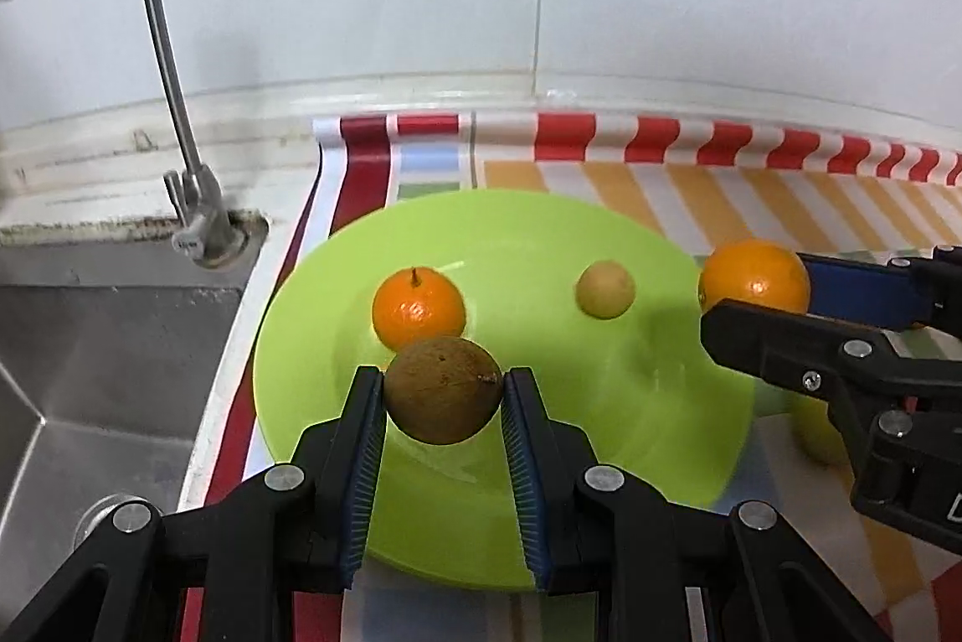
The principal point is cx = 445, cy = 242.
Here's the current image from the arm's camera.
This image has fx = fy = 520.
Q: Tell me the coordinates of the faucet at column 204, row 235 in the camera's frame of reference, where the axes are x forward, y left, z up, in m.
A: (0.285, 0.142, 0.009)
